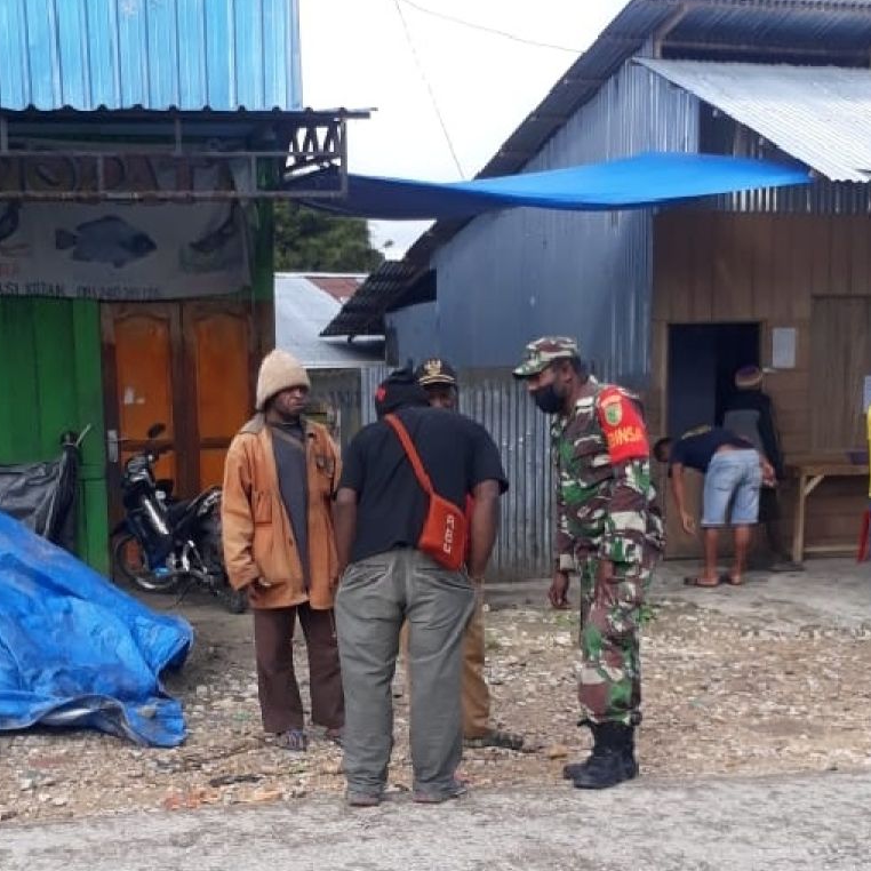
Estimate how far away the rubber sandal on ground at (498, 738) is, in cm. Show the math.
Edges: (465, 737), (525, 741)
Actual size: about 25.9 cm
Size in the image = sqrt((525 - 465)^2 + (741 - 737)^2) = 60 px
Focal length: about 1130 px
Depth = focal length * actual size / size in the image = 1130 * 25.9 / 60 = 487.8 cm
